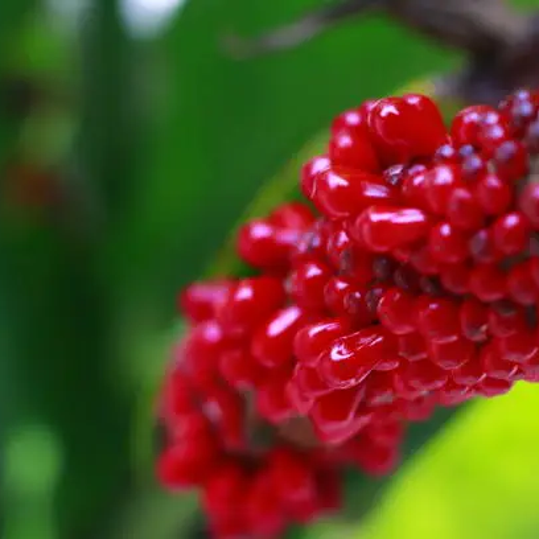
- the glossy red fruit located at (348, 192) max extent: 11 millimetres.
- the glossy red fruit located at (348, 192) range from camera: 201 millimetres.
